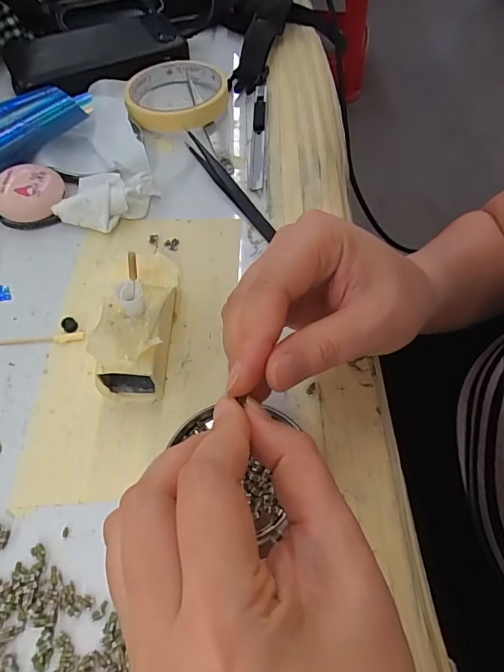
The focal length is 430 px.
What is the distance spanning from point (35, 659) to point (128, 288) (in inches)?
6.69

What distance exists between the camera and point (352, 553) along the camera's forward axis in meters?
0.133

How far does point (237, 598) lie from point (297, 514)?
0.042m

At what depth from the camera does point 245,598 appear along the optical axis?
4.11 inches

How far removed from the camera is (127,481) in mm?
225

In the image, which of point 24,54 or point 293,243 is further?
point 24,54

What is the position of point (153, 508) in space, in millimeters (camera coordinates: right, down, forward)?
(-29, 50, 126)

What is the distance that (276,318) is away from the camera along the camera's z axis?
16.4 cm

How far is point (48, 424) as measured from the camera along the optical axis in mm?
239

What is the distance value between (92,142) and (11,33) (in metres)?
0.160

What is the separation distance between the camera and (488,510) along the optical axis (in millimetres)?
306

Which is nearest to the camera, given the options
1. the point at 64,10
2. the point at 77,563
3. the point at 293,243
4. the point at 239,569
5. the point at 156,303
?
the point at 239,569

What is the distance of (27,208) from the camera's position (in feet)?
0.982

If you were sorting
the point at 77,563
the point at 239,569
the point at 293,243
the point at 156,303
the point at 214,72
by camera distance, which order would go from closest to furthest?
the point at 239,569 → the point at 293,243 → the point at 77,563 → the point at 156,303 → the point at 214,72

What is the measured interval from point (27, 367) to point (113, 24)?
0.370 meters

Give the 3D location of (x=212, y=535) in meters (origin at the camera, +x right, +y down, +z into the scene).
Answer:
(-0.010, 0.051, 0.112)

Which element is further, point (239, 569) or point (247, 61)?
point (247, 61)

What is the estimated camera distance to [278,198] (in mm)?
330

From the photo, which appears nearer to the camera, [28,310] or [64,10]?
[28,310]

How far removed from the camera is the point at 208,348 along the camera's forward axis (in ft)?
0.869

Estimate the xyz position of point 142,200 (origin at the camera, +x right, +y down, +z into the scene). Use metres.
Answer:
(-0.079, -0.098, 0.312)

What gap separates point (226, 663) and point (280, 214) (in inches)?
11.13

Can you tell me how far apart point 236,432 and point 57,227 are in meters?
0.242
